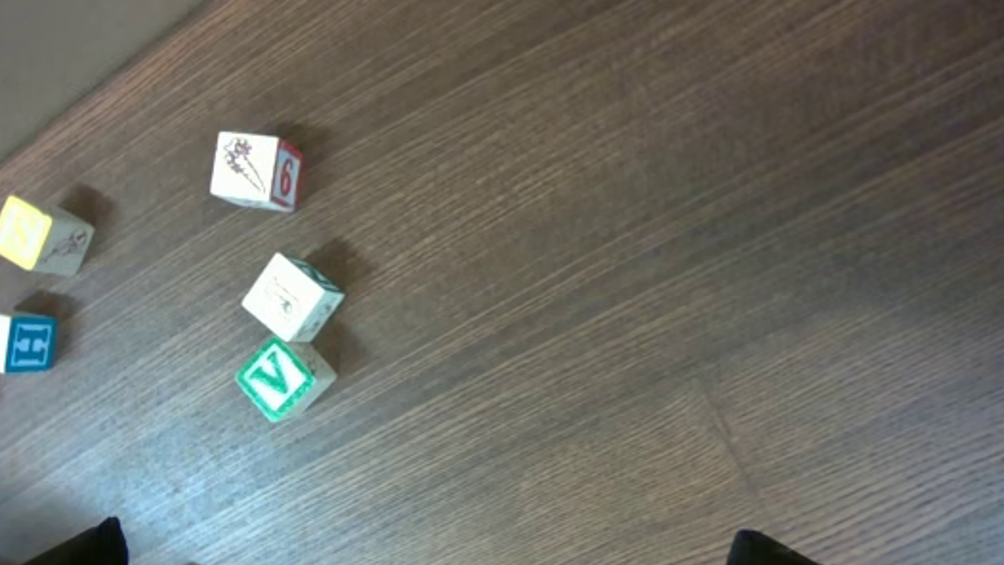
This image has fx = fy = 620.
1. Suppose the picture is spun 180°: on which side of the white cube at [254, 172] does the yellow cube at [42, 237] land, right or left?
Right
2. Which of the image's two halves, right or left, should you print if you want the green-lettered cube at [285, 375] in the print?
Left
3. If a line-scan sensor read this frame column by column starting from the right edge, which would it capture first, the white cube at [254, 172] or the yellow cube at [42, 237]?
The white cube
